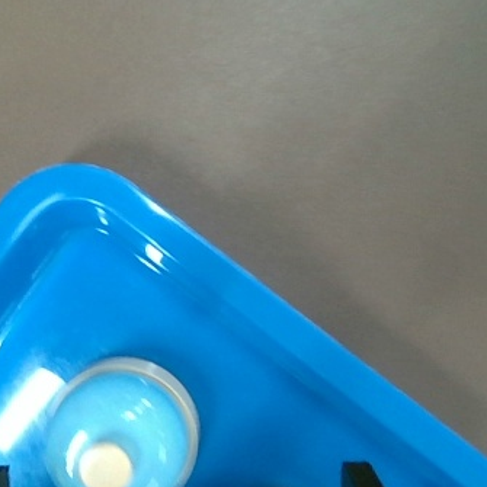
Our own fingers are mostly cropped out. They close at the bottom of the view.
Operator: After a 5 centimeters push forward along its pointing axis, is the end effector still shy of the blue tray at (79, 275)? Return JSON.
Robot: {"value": true}
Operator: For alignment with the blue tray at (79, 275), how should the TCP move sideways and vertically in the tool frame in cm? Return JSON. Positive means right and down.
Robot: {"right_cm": -4.6, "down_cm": -4.8}
